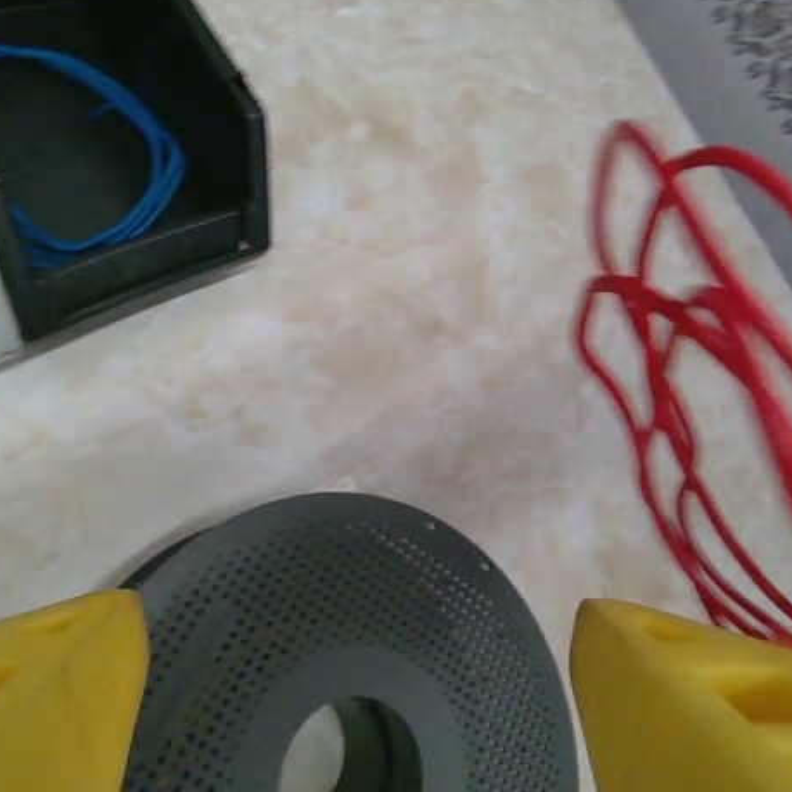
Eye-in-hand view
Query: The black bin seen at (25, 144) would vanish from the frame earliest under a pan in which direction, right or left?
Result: right
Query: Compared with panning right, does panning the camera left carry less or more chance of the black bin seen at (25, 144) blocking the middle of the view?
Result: more
